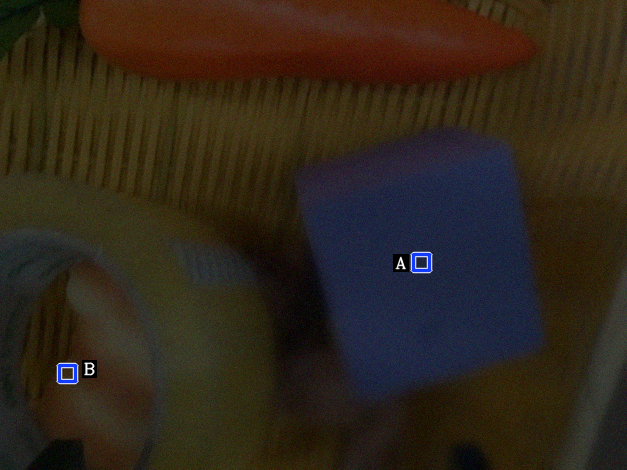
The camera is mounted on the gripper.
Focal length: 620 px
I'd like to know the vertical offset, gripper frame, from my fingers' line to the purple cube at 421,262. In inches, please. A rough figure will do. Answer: up: 2
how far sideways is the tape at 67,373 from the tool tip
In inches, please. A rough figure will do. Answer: left: 3
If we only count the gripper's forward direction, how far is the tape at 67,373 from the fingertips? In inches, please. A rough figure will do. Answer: 2
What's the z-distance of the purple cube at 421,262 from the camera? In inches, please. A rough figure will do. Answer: 7
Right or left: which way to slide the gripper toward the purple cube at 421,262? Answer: right
